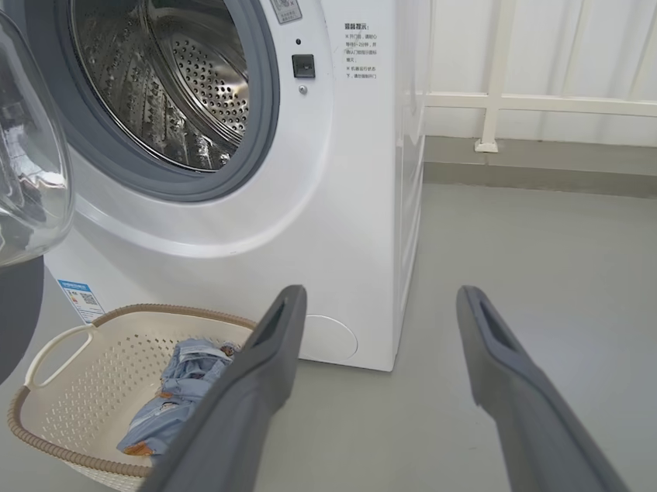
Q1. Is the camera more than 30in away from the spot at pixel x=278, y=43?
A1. Nope

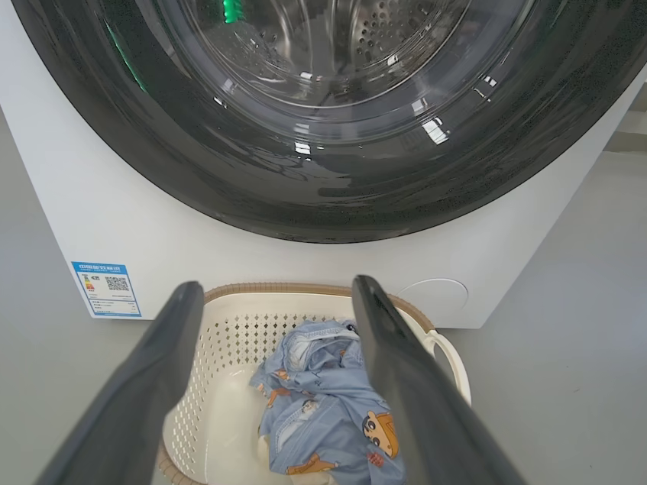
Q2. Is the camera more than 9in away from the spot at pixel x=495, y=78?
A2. Yep

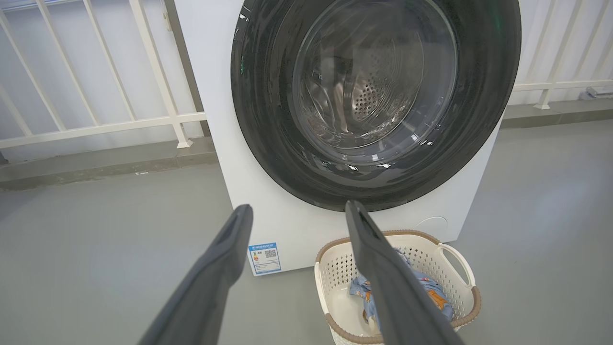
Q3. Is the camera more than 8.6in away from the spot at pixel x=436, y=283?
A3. Yep

